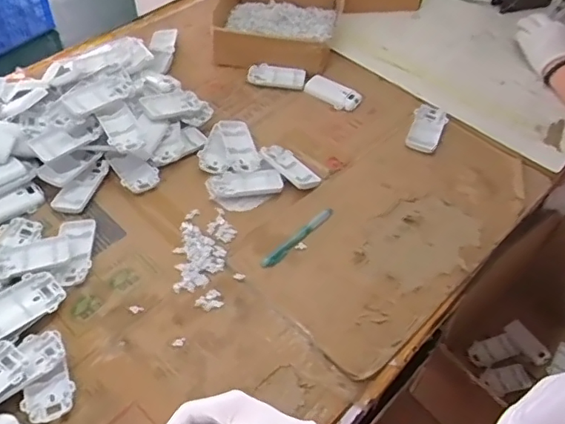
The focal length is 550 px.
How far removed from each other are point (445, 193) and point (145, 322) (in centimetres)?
43.1

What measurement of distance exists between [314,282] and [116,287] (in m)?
0.235

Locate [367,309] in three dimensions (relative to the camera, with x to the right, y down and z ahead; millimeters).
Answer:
(100, 114, 640)

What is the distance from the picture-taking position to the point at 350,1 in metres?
1.069

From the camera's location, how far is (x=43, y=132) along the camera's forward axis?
0.727 m

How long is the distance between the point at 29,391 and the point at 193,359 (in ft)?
0.548

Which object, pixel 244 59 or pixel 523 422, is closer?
pixel 523 422

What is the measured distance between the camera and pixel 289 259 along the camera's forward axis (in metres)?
0.674

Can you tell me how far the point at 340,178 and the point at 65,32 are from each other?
2063 millimetres

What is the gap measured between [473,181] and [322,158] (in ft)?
0.707

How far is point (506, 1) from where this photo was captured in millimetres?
1019

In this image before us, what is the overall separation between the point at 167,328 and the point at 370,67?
1.795 feet

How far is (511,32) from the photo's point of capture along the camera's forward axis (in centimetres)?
94.5

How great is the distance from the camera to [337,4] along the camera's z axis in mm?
958

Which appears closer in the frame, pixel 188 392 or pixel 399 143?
pixel 188 392

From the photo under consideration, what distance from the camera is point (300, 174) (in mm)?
750

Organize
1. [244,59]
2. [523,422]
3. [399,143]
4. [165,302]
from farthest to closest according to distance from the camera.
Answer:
[244,59] > [399,143] > [165,302] > [523,422]

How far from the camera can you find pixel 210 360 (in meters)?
0.592

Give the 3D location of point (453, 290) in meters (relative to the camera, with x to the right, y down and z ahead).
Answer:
(0.208, 0.095, 0.663)

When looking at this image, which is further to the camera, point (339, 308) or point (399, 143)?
point (399, 143)

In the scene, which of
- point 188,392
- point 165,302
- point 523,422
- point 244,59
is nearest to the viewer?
point 523,422

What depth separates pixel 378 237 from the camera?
708mm

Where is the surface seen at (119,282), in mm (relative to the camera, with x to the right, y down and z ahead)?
(-195, 84, 649)
